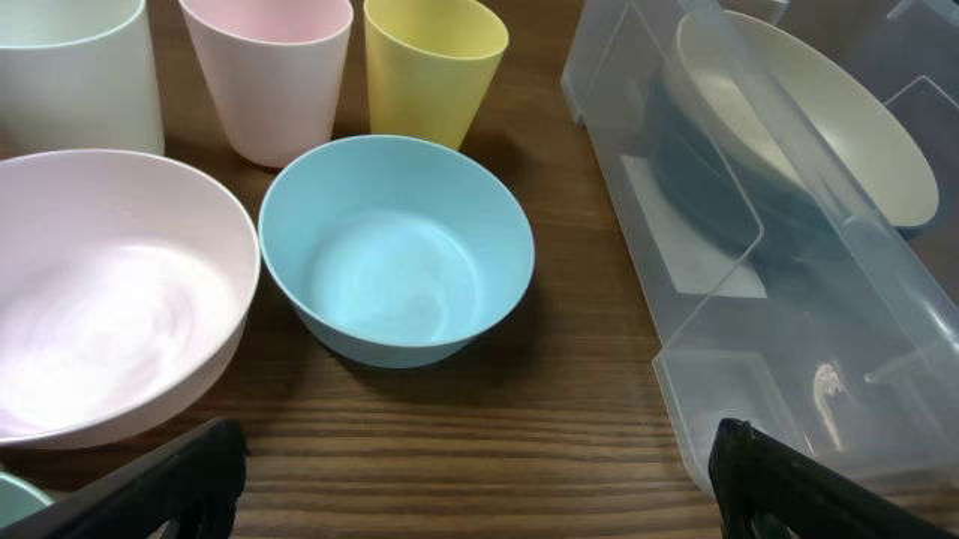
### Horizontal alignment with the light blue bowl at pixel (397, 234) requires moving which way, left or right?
Left.

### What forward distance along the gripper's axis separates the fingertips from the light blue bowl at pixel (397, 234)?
About 0.177 m.

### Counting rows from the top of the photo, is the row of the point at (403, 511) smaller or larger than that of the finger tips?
Larger.

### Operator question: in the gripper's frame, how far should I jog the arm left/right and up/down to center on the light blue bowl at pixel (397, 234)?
0.045 m left; 0.027 m down.

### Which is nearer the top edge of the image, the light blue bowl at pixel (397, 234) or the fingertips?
The light blue bowl at pixel (397, 234).

